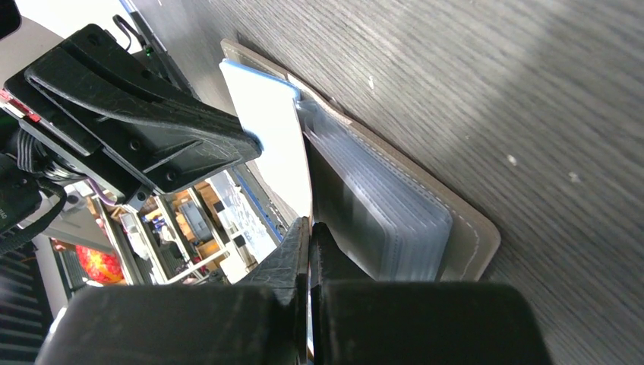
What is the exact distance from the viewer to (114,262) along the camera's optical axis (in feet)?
11.677

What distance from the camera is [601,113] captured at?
0.051 metres

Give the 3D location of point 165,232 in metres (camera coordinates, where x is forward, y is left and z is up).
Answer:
(3.881, 1.815, -0.542)

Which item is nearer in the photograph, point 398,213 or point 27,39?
point 398,213

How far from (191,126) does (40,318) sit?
4.309 m

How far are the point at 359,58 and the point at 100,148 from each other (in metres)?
0.179

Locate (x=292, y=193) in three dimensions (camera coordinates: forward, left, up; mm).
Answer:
(185, 14, -4)

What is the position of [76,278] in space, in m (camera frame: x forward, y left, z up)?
(3.587, 2.670, -1.016)

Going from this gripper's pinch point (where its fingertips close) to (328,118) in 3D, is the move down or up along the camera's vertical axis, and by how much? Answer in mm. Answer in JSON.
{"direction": "up", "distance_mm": 44}

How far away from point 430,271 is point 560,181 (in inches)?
2.14

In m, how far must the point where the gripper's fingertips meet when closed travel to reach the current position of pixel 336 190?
0.025

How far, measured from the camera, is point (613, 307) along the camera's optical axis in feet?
0.213

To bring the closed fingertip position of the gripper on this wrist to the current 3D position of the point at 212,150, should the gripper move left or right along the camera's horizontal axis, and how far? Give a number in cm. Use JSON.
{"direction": "left", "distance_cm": 6.2}

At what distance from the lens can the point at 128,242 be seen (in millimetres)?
3868

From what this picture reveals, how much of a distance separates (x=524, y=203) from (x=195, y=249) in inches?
158.13

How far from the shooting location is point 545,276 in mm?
76

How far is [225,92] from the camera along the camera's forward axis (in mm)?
255

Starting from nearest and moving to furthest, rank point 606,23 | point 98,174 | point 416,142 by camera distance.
point 606,23
point 416,142
point 98,174

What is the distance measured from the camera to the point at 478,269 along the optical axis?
0.092 meters

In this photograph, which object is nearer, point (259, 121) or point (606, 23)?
point (606, 23)

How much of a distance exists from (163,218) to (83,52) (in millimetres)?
4134

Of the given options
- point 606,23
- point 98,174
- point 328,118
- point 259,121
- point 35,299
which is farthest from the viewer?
point 35,299

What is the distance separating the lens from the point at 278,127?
15.9 cm

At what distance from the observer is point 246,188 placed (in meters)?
0.390

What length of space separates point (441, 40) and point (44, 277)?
4.645 meters

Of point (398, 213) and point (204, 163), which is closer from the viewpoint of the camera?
point (398, 213)

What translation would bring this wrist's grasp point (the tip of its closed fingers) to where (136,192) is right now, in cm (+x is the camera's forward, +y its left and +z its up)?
(6.6, 11.7, 1.4)
